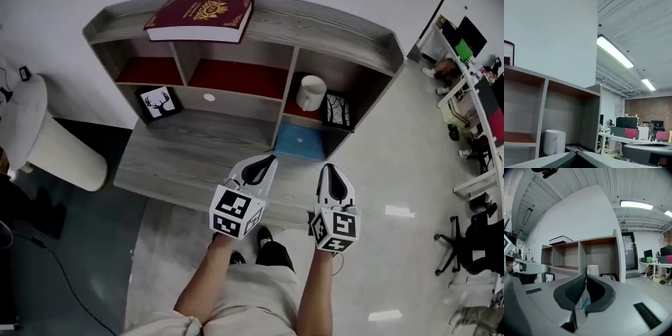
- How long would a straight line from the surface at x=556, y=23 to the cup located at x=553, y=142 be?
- distance from the surface at x=556, y=23 to the cup located at x=553, y=142 is roughly 62.6 cm
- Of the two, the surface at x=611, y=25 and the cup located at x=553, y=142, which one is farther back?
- Looking at the surface at x=611, y=25 and the cup located at x=553, y=142, the one further back is the surface at x=611, y=25.
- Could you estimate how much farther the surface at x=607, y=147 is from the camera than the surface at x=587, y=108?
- The camera's distance to the surface at x=607, y=147 is greater than its distance to the surface at x=587, y=108 by 232.3 cm.
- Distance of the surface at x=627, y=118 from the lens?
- The estimated depth of the surface at x=627, y=118 from the camera is 233.2 cm.
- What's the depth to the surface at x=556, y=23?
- From the lens, the surface at x=556, y=23 is about 53.1 cm away.
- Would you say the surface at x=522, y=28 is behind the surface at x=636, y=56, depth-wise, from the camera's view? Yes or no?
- No.
